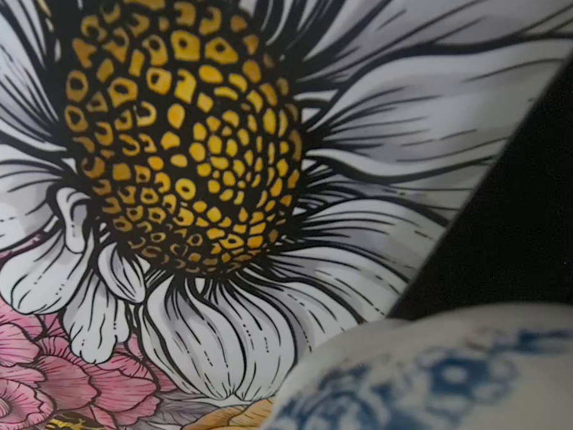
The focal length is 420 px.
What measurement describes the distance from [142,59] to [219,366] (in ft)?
0.55

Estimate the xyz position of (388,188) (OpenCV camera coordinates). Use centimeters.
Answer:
(3.5, -0.7, 16.7)

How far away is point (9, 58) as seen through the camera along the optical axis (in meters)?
0.11

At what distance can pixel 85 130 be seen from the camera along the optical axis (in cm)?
13.1

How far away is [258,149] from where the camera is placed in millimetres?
146

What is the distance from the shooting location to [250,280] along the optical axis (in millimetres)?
188

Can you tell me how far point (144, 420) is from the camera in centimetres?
27.3

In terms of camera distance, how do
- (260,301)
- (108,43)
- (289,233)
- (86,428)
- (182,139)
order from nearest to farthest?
1. (108,43)
2. (182,139)
3. (289,233)
4. (260,301)
5. (86,428)

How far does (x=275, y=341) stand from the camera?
0.22 m

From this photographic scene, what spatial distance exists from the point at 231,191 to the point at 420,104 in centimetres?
6.4

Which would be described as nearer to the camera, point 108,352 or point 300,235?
point 300,235

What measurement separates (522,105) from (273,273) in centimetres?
10.0

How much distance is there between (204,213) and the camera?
0.522 ft

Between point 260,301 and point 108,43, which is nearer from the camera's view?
point 108,43

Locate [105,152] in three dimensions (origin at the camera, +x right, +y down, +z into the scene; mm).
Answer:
(-60, -19, 137)

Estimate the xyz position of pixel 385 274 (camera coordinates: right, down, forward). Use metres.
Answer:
(0.042, 0.027, 0.198)

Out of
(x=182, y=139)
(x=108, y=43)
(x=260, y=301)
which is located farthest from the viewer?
(x=260, y=301)

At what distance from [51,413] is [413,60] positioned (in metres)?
0.28

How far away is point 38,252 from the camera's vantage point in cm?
15.9

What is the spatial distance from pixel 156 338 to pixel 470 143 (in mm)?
158

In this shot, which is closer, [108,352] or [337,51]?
[337,51]

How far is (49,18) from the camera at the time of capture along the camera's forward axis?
0.11 metres
